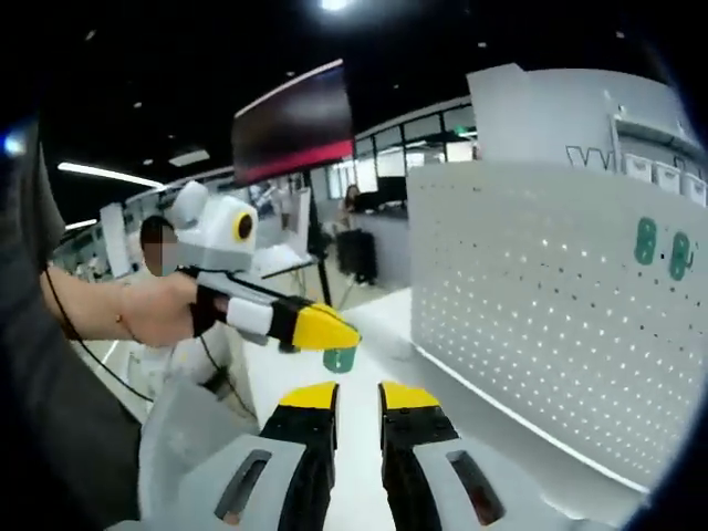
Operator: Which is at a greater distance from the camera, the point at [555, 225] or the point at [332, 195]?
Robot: The point at [332, 195], by depth.
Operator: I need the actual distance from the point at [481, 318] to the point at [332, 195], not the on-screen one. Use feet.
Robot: It comes to 17.8 ft.
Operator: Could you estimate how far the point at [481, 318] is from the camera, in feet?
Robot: It's roughly 1.0 ft from the lens.
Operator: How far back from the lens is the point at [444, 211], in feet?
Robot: Looks like 1.1 ft.
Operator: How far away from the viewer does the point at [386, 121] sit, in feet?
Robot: The point at [386, 121] sits about 13.8 ft away.
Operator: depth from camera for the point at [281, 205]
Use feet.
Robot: 14.9 ft from the camera.
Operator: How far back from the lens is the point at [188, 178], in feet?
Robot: Looks like 13.9 ft.
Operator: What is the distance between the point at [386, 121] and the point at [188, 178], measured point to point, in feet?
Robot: That's roughly 15.7 ft.
